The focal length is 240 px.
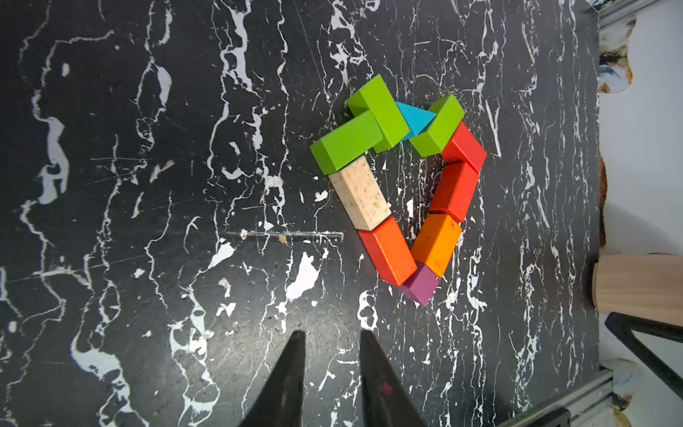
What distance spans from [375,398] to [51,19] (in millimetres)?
269

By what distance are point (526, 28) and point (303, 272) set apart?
495 millimetres

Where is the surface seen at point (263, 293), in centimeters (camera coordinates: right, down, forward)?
(-6.2, 6.8, 20.7)

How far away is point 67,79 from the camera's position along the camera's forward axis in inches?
6.15

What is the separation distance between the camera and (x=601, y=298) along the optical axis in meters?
0.443

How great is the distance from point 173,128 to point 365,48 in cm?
19.9

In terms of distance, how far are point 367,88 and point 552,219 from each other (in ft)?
1.352

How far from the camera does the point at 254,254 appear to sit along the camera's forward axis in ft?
0.670

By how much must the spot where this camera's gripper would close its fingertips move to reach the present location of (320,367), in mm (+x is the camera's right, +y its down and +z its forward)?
(-14, 90, 133)

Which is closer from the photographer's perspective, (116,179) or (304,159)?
(116,179)

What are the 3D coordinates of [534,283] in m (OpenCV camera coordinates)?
(0.323, 0.111, 0.386)

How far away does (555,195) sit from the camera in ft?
1.363

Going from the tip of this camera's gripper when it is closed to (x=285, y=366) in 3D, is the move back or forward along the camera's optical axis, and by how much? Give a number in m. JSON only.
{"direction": "back", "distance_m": 0.021}

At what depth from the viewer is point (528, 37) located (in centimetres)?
38.5

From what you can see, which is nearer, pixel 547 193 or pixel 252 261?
pixel 252 261

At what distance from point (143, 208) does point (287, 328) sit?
14.6 centimetres

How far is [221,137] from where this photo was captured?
0.638 ft

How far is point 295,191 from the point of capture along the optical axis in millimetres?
220

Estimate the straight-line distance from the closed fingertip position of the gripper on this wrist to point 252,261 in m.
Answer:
0.129

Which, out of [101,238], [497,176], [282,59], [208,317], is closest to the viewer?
[101,238]

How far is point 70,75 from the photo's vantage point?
15.7cm

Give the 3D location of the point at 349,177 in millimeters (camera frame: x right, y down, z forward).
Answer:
(13, -27, 211)

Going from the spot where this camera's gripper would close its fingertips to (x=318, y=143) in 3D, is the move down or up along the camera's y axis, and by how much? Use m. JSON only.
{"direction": "up", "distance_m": 0.104}

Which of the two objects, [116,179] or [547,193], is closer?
[116,179]

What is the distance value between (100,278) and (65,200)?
0.170 ft

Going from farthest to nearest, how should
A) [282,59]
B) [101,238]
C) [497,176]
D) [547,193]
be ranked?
[547,193], [497,176], [282,59], [101,238]

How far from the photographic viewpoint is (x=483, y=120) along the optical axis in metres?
0.335
